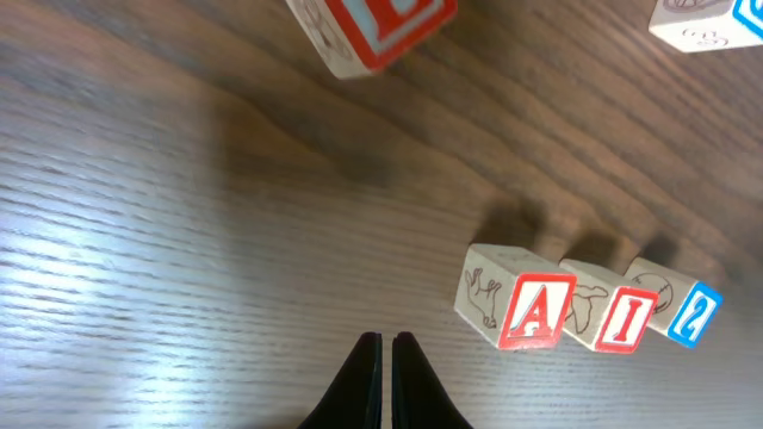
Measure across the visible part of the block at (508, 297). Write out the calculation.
Actual size ≈ 4.0 cm
Endpoints: (459, 283), (564, 313)
Apparent size = √((564 - 459)² + (313 - 283)²) = 109 px
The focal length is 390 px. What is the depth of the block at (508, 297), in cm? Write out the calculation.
Depth = focal length · actual size / apparent size = 390 · 4.0 / 109 = 14.3 cm
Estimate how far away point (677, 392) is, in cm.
26.3
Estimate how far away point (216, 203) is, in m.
0.117
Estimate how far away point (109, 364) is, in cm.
11.8
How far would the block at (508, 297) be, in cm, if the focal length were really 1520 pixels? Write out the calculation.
Depth = focal length · actual size / apparent size = 1520 · 4.0 / 109 = 55.8 cm
